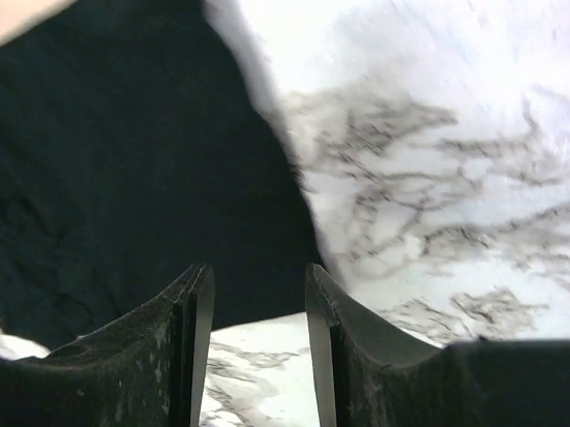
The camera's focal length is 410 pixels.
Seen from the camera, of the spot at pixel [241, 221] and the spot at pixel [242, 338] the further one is the spot at pixel [242, 338].
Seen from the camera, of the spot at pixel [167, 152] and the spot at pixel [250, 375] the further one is the spot at pixel [250, 375].
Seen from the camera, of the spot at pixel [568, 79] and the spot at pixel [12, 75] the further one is the spot at pixel [12, 75].
